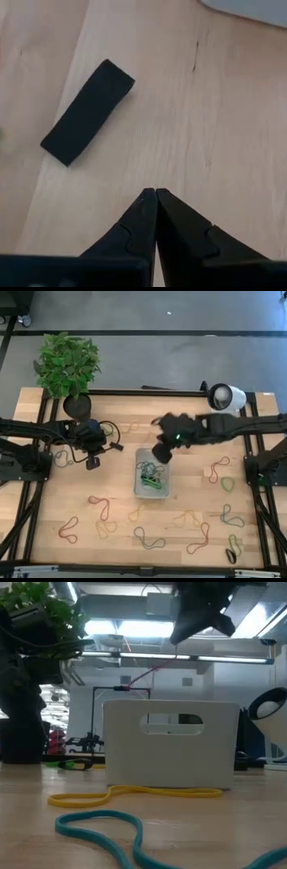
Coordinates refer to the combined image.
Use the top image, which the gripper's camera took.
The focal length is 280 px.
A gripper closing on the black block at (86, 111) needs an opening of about 2.0 centimeters.
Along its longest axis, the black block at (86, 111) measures 5.9 centimeters.
